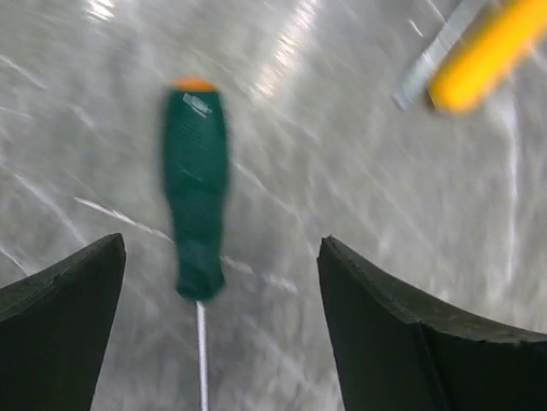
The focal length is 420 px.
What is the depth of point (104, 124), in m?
0.170
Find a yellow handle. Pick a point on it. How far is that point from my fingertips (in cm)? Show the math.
Where the fingertips would meet: pixel (218, 245), depth: about 14.9 cm
Yellow handle: pixel (500, 27), depth: about 16.5 cm
Ahead = object depth - fingertip depth = 16.5 - 14.9 = 1.6 cm
Right of the fingertips: about 11.1 cm
Down from the fingertips: about -8.4 cm
Distance = sqrt(ahead^2 + right^2 + down^2) = sqrt(1.6^2 + 11.1^2 + (-8.4)^2) = 14.0 cm
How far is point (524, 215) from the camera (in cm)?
20.2
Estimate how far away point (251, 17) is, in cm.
16.7
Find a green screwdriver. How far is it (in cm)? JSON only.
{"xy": [195, 195], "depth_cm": 16.6}
